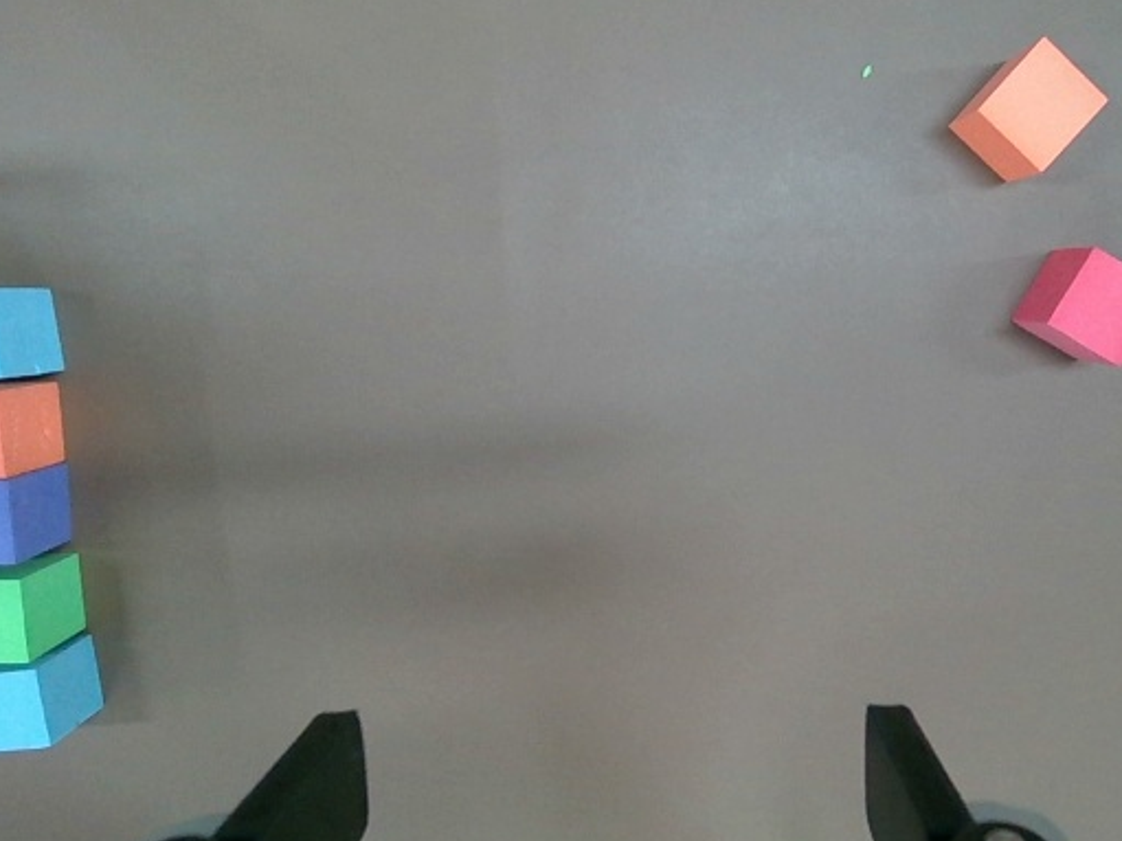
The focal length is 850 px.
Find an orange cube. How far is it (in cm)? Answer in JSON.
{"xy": [1028, 106], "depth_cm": 54.6}
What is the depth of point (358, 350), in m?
0.620
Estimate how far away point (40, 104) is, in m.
0.590
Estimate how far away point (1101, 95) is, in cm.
54.6
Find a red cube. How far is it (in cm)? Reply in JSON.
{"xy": [1090, 304], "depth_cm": 57.2}
